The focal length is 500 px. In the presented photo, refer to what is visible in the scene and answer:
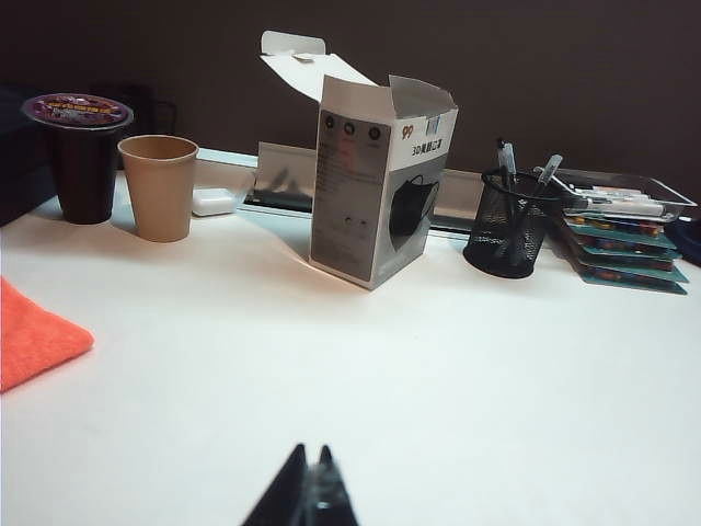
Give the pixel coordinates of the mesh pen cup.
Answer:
(513, 223)

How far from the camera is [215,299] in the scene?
0.446 m

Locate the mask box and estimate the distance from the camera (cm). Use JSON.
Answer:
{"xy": [379, 181], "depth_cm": 44.2}

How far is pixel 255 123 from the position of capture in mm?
719

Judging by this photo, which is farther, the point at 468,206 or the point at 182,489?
the point at 468,206

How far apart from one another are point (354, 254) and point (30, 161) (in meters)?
0.357

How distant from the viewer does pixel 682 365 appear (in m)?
0.460

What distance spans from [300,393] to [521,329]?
0.756ft

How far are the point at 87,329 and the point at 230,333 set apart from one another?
4.25 inches

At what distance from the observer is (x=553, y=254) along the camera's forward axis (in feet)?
2.075

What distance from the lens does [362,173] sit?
1.471 ft

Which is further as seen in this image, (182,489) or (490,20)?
(490,20)

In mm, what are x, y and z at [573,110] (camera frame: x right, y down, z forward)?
(295, -213, 690)

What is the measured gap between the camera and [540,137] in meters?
0.710

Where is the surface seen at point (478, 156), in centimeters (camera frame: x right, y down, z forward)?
(17.3, -15.8, 72.7)

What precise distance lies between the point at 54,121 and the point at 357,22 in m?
0.382

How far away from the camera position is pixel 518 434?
355 mm

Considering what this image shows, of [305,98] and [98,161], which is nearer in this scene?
[98,161]

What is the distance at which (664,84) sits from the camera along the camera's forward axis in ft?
2.194
